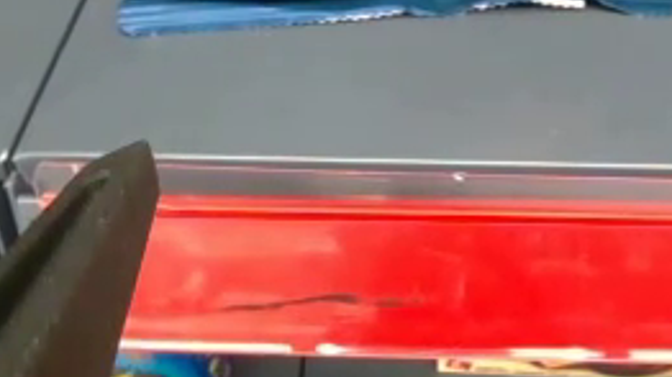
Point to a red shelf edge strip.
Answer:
(480, 275)

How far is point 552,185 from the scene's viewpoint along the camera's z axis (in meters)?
0.18

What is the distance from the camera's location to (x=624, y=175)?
0.600 feet

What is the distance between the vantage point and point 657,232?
18.4 centimetres

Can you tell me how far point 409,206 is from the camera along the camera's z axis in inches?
7.47

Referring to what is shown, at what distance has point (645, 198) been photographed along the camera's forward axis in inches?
7.20

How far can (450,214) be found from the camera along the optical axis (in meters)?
0.19

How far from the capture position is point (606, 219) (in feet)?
0.61
